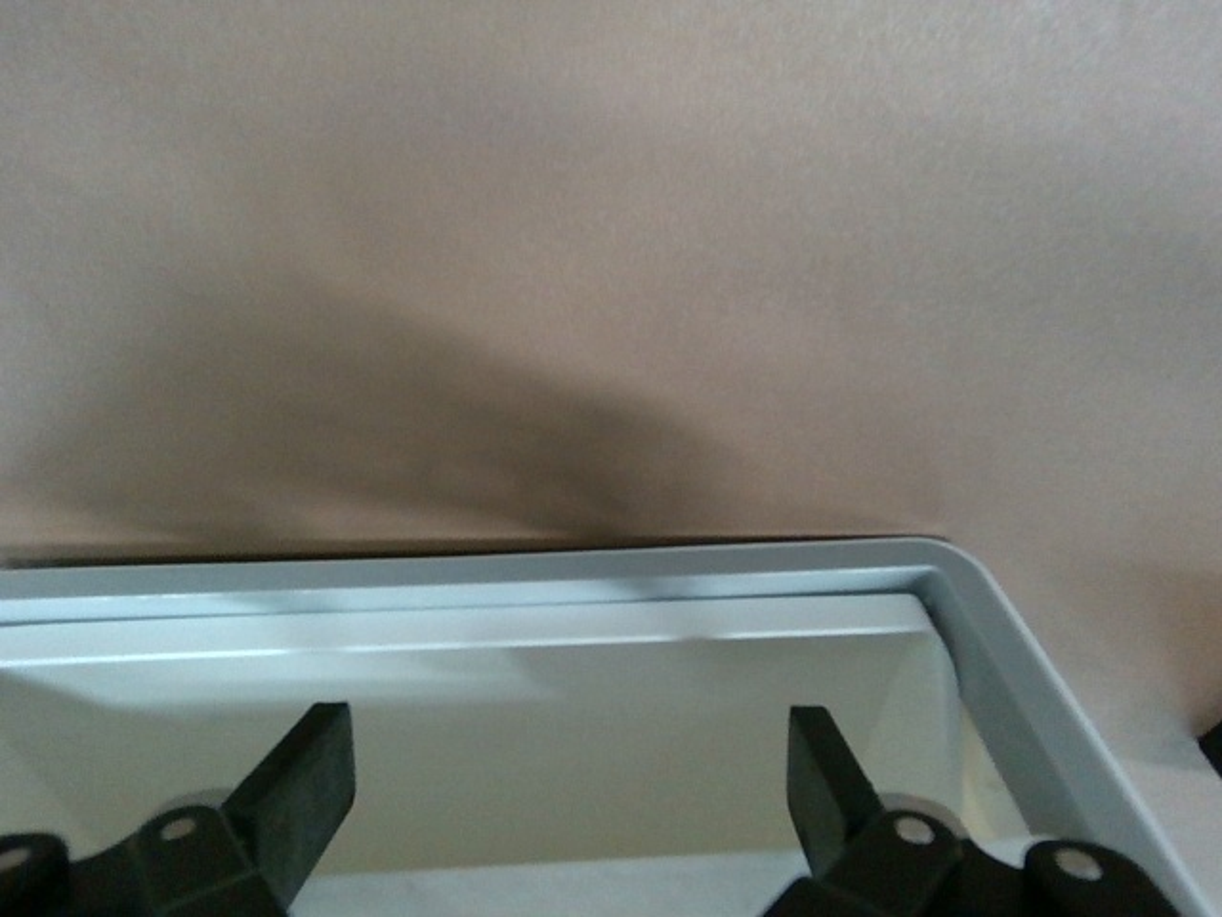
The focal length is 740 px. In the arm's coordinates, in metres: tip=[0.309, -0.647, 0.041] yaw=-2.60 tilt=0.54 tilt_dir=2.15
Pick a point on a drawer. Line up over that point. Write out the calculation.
Drawer: pixel (573, 631)
Spot straight below the gripper: (572, 653)
Offset right in the picture ≈ 0.001 m
Offset up in the picture ≈ 0.006 m
Picture right, in the arm's axes = (cos(yaw), sin(yaw)) = (cos(-2.60), sin(-2.60)) = (-0.857, -0.516)
Picture up, in the arm's axes = (-sin(yaw), cos(yaw)) = (0.516, -0.857)
Move = offset right · picture right + offset up · picture up = 0.001 · (-0.857, -0.516) + 0.006 · (0.516, -0.857) = (0.002, -0.006) m
Target = tip + move = (0.309, -0.647) + (0.002, -0.006) = (0.311, -0.653) m
Length of the move = √(0.002² + (-0.006)²) = 0.006 m
Lined up already (within 0.02 m)? 0.006 < 0.02, so yes
